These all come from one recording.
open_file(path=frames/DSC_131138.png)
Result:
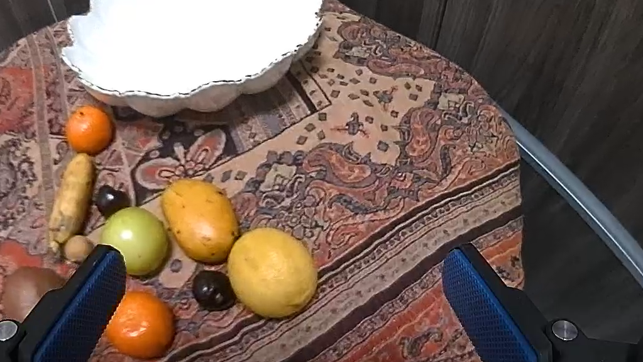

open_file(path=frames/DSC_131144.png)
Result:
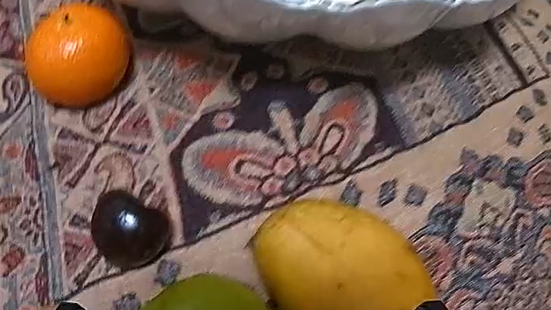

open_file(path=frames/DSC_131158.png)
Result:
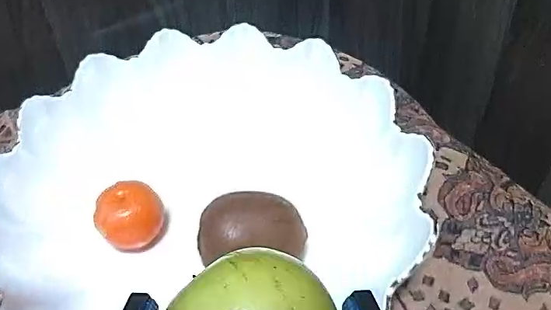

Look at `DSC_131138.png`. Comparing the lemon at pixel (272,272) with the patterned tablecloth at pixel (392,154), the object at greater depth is the patterned tablecloth.
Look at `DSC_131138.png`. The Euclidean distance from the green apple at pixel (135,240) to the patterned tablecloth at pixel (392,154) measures 220 mm.
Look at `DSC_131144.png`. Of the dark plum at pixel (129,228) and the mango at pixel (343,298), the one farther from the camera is the dark plum.
